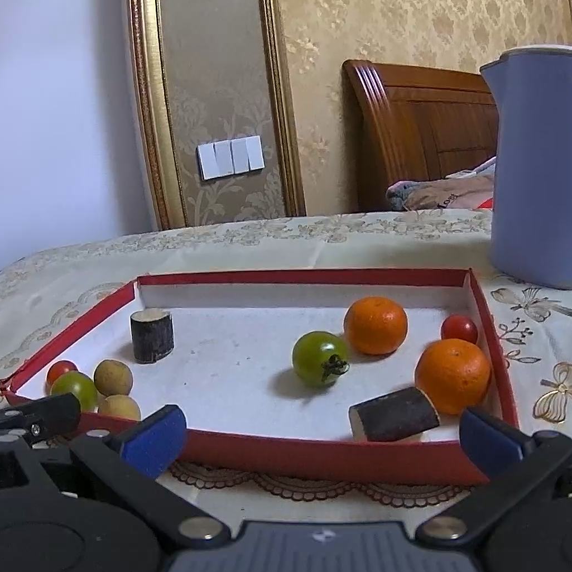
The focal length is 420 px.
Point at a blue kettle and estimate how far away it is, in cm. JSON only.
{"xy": [565, 172], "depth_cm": 31.6}
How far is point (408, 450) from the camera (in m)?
0.163
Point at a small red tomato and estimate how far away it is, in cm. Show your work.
Pixel: (458, 328)
Edges: (441, 325), (478, 331)
Size in pixels = sqrt((478 - 441)^2 + (331 - 325)^2) = 37 px
Real size: about 2.5 cm
Distance from the camera = focal length * real size / size in pixels = 420 * 2.5 / 37 = 28.4 cm
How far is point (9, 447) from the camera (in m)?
0.069
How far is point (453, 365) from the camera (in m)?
0.212
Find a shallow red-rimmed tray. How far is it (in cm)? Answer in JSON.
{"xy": [311, 276], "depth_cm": 35.0}
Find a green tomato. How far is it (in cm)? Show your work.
Pixel: (320, 357)
Edges: (295, 374), (344, 341)
Size in pixels = sqrt((344 - 295)^2 + (374 - 341)^2) = 59 px
Real size: about 3.5 cm
Distance from the camera = focal length * real size / size in pixels = 420 * 3.5 / 59 = 24.9 cm
